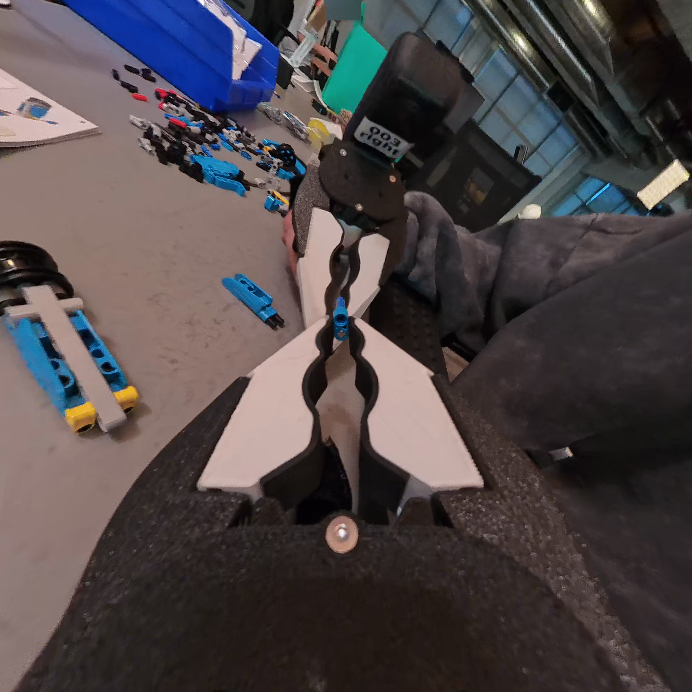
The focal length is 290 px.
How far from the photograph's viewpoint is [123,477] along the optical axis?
12.6cm

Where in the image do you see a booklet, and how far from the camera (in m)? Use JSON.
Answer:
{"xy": [34, 116], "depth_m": 0.221}

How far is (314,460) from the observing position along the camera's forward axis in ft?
0.233

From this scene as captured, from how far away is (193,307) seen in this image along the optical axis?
0.663 ft

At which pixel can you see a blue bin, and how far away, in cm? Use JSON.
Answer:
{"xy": [180, 48], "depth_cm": 38.3}

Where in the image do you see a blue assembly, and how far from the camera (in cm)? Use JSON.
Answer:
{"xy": [67, 359], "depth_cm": 12.3}

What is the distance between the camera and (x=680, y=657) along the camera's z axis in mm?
146

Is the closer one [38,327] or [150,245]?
[38,327]

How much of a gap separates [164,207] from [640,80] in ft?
19.854

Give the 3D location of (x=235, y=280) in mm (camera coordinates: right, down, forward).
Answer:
(-86, -50, 225)

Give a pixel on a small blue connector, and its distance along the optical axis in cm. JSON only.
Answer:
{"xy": [340, 325], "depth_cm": 13.8}

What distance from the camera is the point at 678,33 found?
252.2cm

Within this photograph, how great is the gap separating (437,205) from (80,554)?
0.394 m

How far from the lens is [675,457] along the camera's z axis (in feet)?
0.643

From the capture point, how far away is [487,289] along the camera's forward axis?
394 mm

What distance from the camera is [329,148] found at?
0.218m

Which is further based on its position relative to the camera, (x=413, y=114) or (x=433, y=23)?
(x=433, y=23)

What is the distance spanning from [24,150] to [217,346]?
0.192m

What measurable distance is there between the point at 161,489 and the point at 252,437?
0.83 inches

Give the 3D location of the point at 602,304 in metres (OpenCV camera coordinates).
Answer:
(0.231, -0.037, 0.261)

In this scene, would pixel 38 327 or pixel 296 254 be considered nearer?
pixel 38 327
